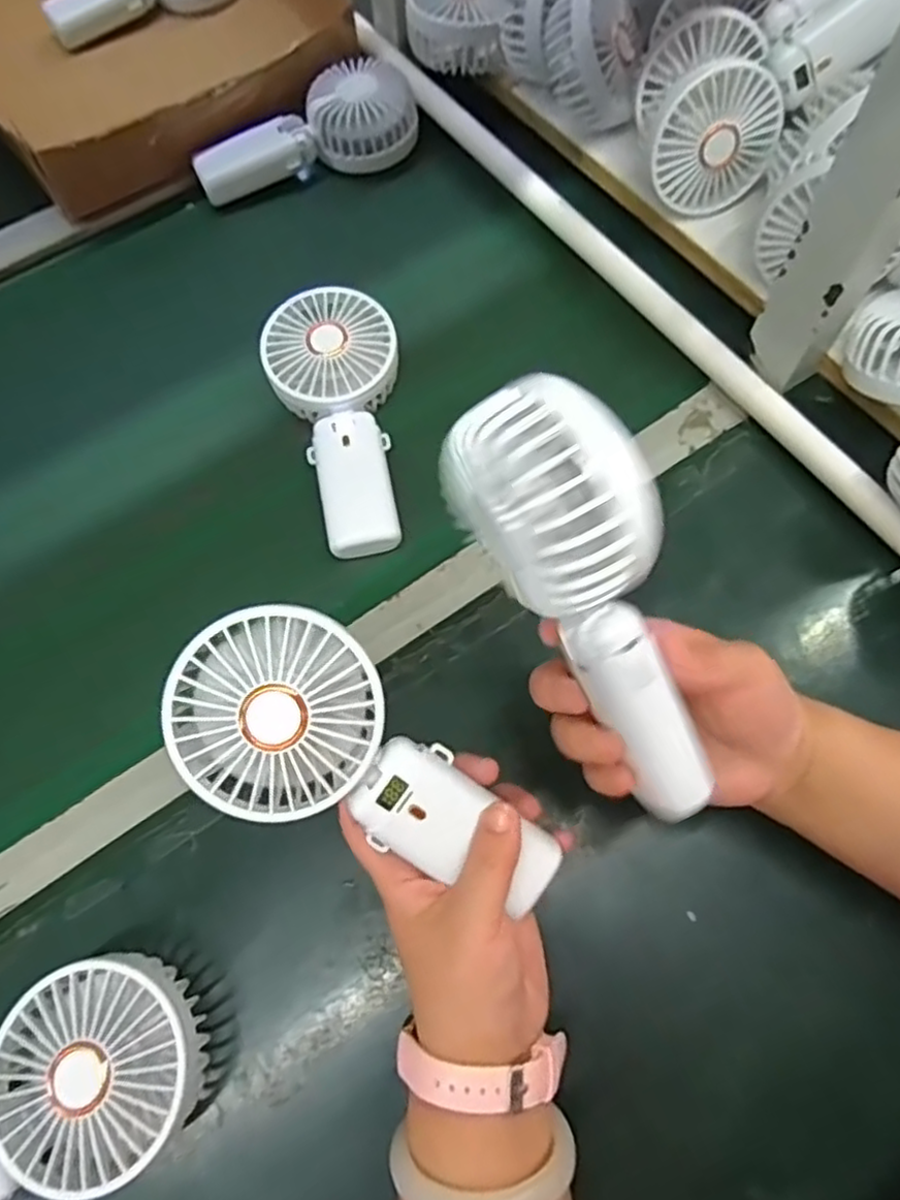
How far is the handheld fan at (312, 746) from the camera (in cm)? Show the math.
Endpoints: (160, 702), (559, 845)
Actual span ≈ 18.8 cm
Span in the image = √((559 − 160)² + (845 − 702)²) = 424 px
Focal length ≈ 720 px
Depth = focal length × actual span / span in the image = 720 × 18.8 / 424 = 31.9 cm
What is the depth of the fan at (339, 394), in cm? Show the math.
Endpoints: (310, 288), (396, 548)
Actual span ≈ 17.9 cm
Span in the image = √((396 − 310)² + (548 − 288)²) = 274 px
Depth = focal length × actual span / span in the image = 720 × 17.9 / 274 = 47.0 cm
